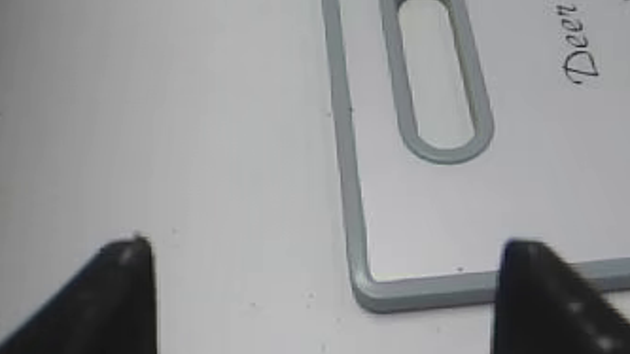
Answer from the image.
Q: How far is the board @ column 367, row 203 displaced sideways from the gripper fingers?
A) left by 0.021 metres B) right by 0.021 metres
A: B
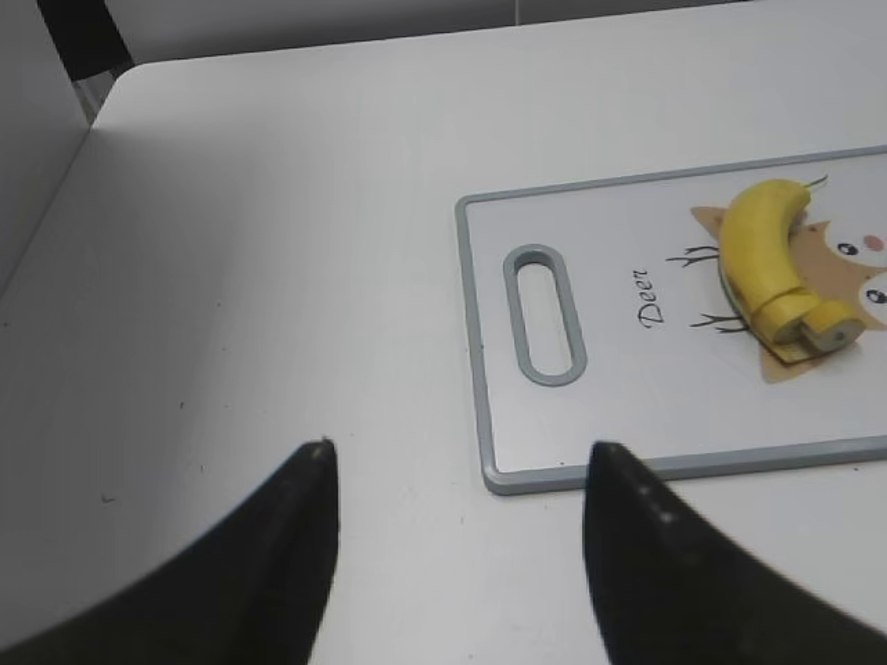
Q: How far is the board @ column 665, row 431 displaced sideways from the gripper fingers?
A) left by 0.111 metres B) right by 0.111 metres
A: B
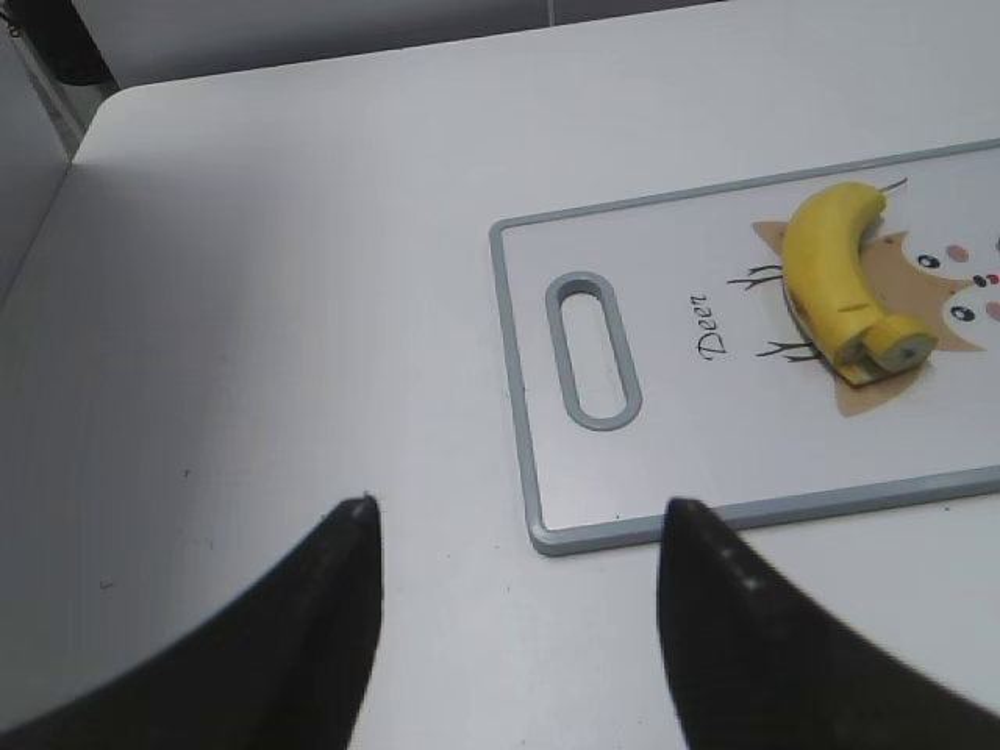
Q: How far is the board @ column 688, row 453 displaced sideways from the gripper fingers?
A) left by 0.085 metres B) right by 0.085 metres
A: B
